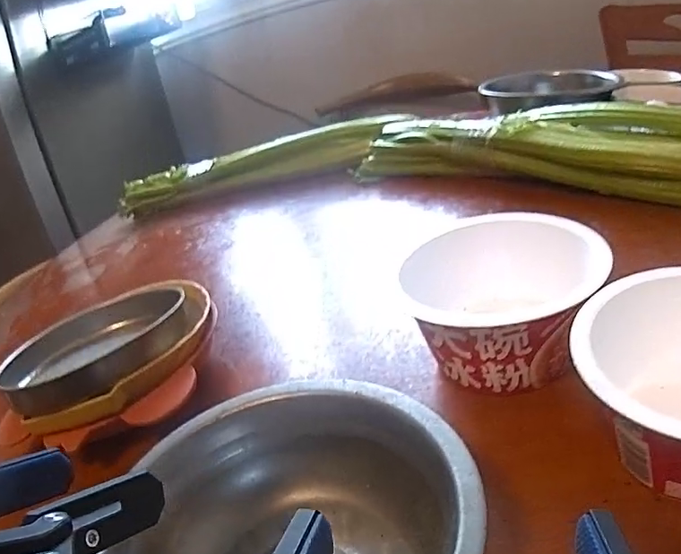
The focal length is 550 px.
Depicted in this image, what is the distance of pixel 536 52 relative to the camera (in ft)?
4.32

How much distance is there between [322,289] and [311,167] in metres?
0.29

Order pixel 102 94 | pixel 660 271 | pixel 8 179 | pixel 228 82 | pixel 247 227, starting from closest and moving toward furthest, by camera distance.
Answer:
pixel 660 271, pixel 247 227, pixel 8 179, pixel 102 94, pixel 228 82

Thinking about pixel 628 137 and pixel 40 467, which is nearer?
pixel 40 467

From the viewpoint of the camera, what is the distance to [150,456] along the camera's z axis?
21.0 cm

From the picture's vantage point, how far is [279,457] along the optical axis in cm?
22.2

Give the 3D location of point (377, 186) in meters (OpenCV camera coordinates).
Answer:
(0.035, -0.091, 0.557)

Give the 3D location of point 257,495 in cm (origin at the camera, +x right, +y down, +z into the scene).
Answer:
(-3.8, 9.0, 22.1)

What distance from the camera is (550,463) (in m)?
0.20

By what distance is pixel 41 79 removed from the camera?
981 mm

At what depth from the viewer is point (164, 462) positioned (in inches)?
8.27

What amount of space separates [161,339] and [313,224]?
0.805 ft

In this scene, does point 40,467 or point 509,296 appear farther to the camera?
point 509,296

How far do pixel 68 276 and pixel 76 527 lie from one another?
22.11 inches

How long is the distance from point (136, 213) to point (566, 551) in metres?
0.70

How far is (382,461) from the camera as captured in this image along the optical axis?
20.0cm

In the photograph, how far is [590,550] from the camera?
9.0 cm

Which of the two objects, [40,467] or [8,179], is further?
[8,179]

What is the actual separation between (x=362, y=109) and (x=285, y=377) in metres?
1.24

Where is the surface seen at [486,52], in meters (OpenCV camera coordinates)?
(0.350, -0.604, 1.343)

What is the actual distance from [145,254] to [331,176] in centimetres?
22.7

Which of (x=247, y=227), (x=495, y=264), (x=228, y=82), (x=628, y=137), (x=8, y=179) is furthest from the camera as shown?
(x=228, y=82)

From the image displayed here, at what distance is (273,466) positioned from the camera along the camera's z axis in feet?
0.73
